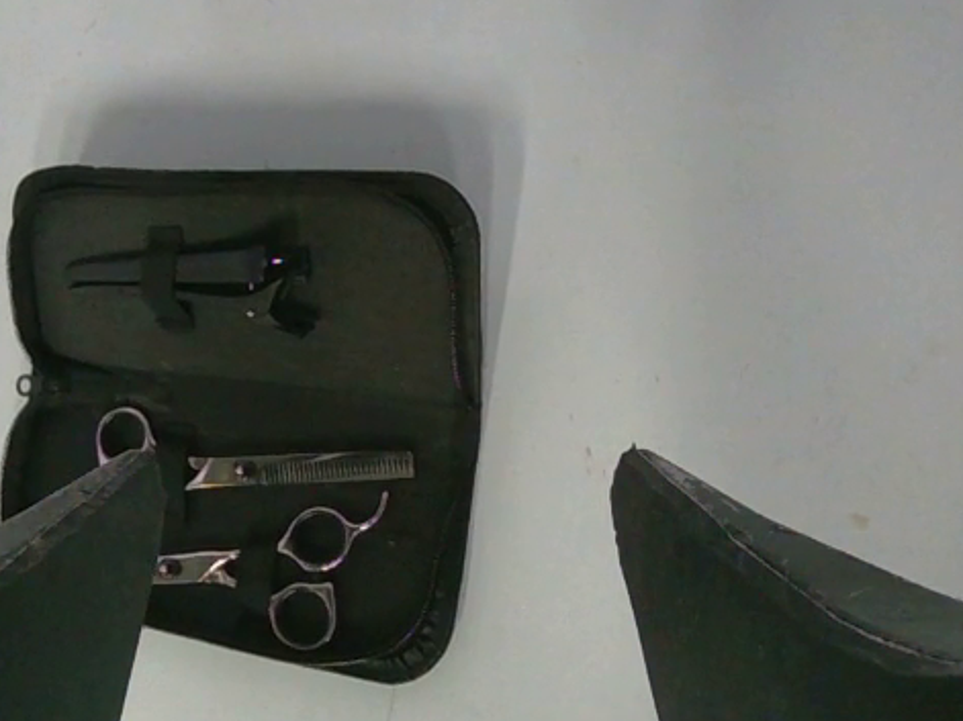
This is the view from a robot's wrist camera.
the way the scissors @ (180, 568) has to move sideways to be horizontally centred in the shot: right.
Direction to move the gripper sideways, away from the large black rectangular zip pouch: right.
In image terms, the vertical direction the scissors must move to reach the large black rectangular zip pouch is up.
